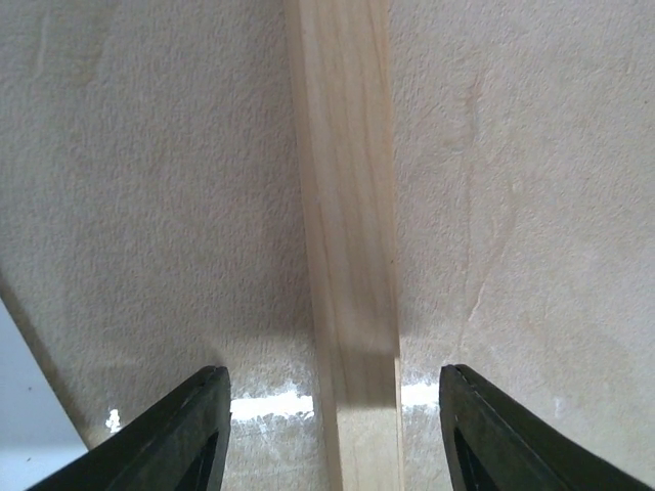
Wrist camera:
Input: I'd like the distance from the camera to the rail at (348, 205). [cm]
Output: 8.6 cm
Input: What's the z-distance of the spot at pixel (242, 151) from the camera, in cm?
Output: 8.6 cm
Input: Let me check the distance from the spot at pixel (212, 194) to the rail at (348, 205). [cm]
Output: 3.0 cm
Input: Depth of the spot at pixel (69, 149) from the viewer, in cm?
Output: 7.7 cm
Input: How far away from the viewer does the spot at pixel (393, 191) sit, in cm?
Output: 8.9 cm
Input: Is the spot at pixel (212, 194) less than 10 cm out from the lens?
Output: Yes
